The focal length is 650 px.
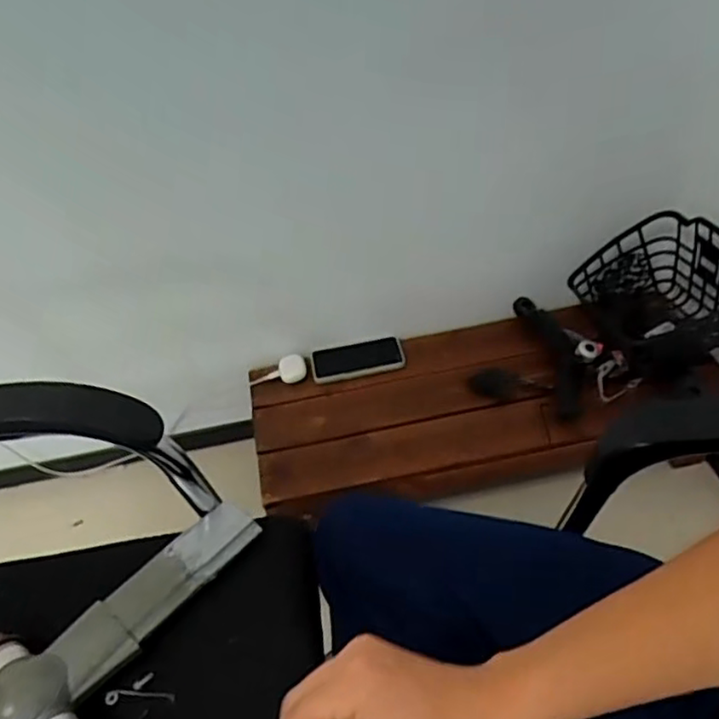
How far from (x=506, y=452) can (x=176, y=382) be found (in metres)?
0.606

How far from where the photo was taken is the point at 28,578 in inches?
25.21

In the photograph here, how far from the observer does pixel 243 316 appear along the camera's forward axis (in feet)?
3.464

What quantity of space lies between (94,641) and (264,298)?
1.892ft

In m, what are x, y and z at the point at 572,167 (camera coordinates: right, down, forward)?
(0.284, -0.255, 0.861)

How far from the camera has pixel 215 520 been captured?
0.649 m

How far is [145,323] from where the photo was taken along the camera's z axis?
1.071 m

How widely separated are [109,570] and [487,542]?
369 mm

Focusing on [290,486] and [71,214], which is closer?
[71,214]

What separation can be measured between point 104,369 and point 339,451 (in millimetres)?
449

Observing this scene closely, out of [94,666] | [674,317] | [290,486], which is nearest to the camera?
[94,666]

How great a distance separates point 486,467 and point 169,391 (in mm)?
599

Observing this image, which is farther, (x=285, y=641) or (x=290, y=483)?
(x=290, y=483)

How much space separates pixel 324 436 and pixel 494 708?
29.69 inches

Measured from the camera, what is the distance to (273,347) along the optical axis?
115.1 centimetres

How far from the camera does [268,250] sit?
2.863ft

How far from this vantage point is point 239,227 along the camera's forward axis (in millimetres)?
821

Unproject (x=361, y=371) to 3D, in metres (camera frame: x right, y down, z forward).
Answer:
(0.004, 0.022, 1.144)

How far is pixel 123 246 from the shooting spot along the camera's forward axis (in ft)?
3.055

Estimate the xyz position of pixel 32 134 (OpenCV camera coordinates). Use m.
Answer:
(-0.409, -0.282, 0.811)

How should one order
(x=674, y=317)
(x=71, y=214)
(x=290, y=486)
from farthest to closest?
1. (x=674, y=317)
2. (x=290, y=486)
3. (x=71, y=214)

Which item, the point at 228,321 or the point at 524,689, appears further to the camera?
the point at 228,321

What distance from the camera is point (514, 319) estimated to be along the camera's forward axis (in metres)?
1.209
